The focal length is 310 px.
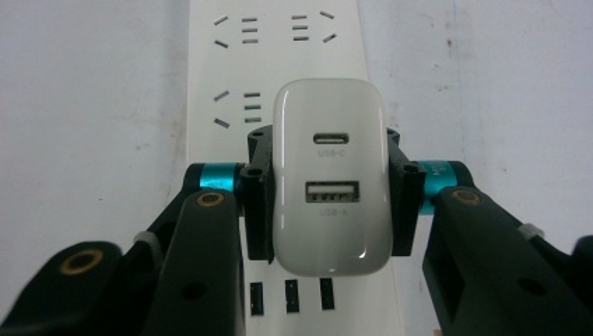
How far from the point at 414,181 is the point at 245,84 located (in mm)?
94

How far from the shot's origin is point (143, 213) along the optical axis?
6.19 inches

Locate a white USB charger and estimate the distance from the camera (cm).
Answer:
[329, 179], 8.8 cm

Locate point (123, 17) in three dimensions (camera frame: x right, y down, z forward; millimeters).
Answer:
(-107, -93, 187)

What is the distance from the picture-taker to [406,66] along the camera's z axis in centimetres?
18.2

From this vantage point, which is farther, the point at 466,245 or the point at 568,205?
the point at 568,205

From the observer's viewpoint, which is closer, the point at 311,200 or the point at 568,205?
the point at 311,200

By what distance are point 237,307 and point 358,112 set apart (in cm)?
6.6

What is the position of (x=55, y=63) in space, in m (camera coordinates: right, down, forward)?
(-0.143, -0.061, 0.179)

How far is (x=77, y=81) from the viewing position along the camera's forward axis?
0.18 meters

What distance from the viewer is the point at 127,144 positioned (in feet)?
0.55

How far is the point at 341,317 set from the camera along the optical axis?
0.390 feet

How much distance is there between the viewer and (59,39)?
0.18 meters

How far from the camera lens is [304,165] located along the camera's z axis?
0.294ft

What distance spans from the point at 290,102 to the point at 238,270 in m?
0.06

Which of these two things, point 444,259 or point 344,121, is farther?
point 344,121

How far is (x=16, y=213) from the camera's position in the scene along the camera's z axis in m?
0.16

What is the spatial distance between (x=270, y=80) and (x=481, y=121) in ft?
0.40
